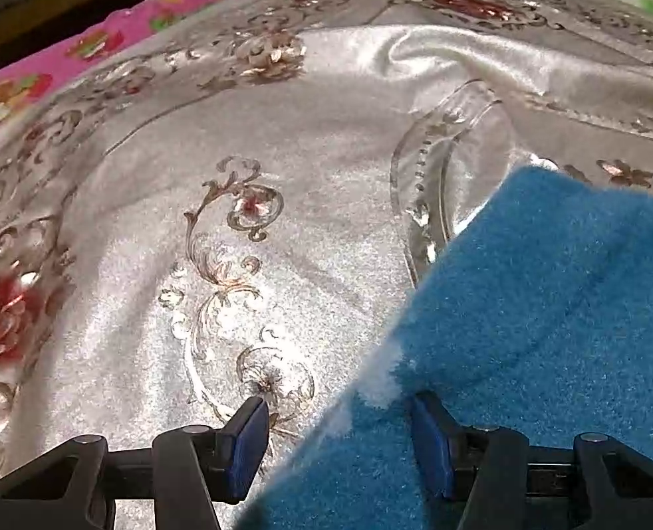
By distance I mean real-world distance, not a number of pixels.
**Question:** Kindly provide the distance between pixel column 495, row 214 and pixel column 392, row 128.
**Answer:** 15.8 cm

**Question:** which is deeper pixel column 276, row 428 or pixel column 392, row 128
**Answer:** Pixel column 392, row 128

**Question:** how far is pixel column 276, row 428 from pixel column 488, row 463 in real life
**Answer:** 13.1 cm

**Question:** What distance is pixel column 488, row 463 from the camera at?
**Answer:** 7.8 cm

